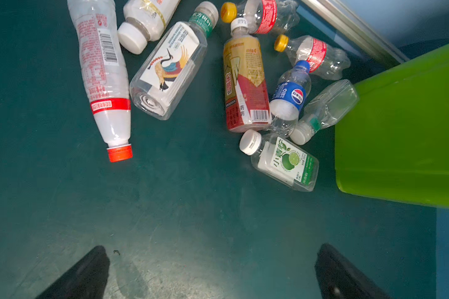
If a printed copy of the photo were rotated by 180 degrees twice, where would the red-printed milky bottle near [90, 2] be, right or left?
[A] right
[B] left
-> B
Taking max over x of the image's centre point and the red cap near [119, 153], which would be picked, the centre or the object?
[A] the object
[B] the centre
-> B
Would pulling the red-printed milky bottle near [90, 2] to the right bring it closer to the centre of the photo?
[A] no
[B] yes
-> B
